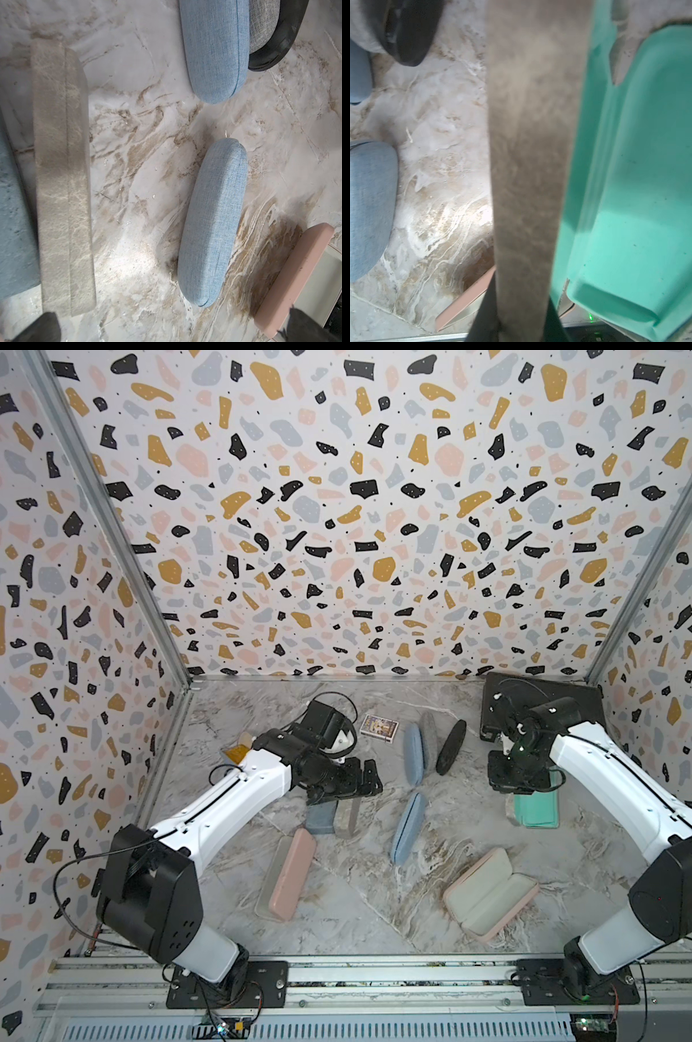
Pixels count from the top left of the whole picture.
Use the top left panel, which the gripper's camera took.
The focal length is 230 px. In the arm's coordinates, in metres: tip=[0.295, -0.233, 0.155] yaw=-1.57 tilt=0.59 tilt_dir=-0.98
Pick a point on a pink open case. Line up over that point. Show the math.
Pink open case: pixel (299, 273)
Where the gripper would land: (99, 227)
Error right in the picture: about 0.230 m
Error up in the picture: about -0.078 m
Picture right, in the arm's axes = (cos(yaw), sin(yaw)) = (cos(-1.57), sin(-1.57)) = (0.001, -1.000)
Picture up, in the arm's axes = (-sin(yaw), cos(yaw)) = (1.000, 0.001)
Move = error right * picture right + error up * picture up = 0.230 * (0.001, -1.000) + (-0.078) * (1.000, 0.001) = (-0.078, -0.230) m
New position = tip + move = (0.295, -0.233) + (-0.078, -0.230) = (0.217, -0.463) m
Length of the move = sqrt((-0.078)^2 + (-0.230)^2) = 0.243 m
Lined up before moving (within 0.02 m)? 0.243 >= 0.02, so no
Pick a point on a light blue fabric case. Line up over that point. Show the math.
Light blue fabric case: pixel (212, 220)
Where the gripper would land: (99, 227)
Error right in the picture: about 0.090 m
Error up in the picture: about 0.007 m
Picture right, in the arm's axes = (cos(yaw), sin(yaw)) = (cos(-1.57), sin(-1.57)) = (0.001, -1.000)
Picture up, in the arm's axes = (-sin(yaw), cos(yaw)) = (1.000, 0.001)
Move = error right * picture right + error up * picture up = 0.090 * (0.001, -1.000) + 0.007 * (1.000, 0.001) = (0.007, -0.090) m
New position = tip + move = (0.295, -0.233) + (0.007, -0.090) = (0.302, -0.323) m
Length of the move = sqrt(0.007^2 + (-0.090)^2) = 0.090 m
Lined up before moving (within 0.02 m)? 0.090 >= 0.02, so no
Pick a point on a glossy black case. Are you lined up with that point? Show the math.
Glossy black case: pixel (284, 32)
Where the gripper would land: (99, 227)
Error right in the picture: about 0.159 m
Error up in the picture: about 0.166 m
Picture right, in the arm's axes = (cos(yaw), sin(yaw)) = (cos(-1.57), sin(-1.57)) = (0.001, -1.000)
Picture up, in the arm's axes = (-sin(yaw), cos(yaw)) = (1.000, 0.001)
Move = error right * picture right + error up * picture up = 0.159 * (0.001, -1.000) + 0.166 * (1.000, 0.001) = (0.166, -0.159) m
New position = tip + move = (0.295, -0.233) + (0.166, -0.159) = (0.461, -0.392) m
Length of the move = sqrt(0.166^2 + (-0.159)^2) = 0.230 m
Lined up (within 0.02 m)? 0.230 >= 0.02, so no
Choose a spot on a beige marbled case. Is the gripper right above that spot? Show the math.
Beige marbled case: pixel (63, 178)
Where the gripper would land: (99, 227)
Error right in the picture: about -0.032 m
Error up in the picture: about 0.051 m
Picture right, in the arm's axes = (cos(yaw), sin(yaw)) = (cos(-1.57), sin(-1.57)) = (0.001, -1.000)
Picture up, in the arm's axes = (-sin(yaw), cos(yaw)) = (1.000, 0.001)
Move = error right * picture right + error up * picture up = -0.032 * (0.001, -1.000) + 0.051 * (1.000, 0.001) = (0.051, 0.032) m
New position = tip + move = (0.295, -0.233) + (0.051, 0.032) = (0.346, -0.201) m
Length of the move = sqrt(0.051^2 + 0.032^2) = 0.060 m
Lined up (within 0.02 m)? 0.060 >= 0.02, so no
